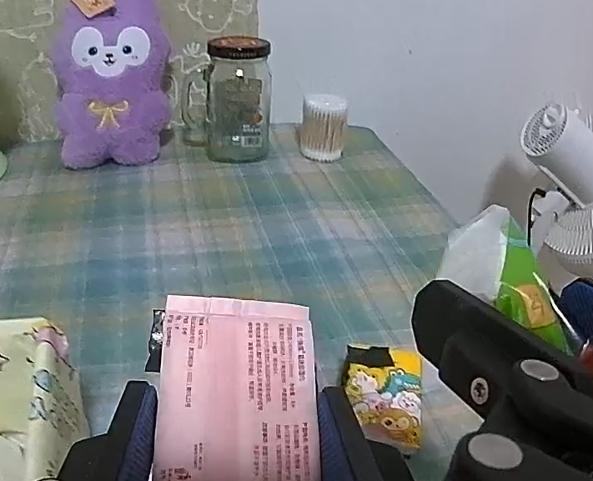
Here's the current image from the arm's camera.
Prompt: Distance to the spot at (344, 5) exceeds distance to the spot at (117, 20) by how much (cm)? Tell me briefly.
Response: 11 cm.

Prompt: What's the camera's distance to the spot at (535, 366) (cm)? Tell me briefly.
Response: The depth is 8 cm.

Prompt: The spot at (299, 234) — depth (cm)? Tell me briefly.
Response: 48 cm from the camera.

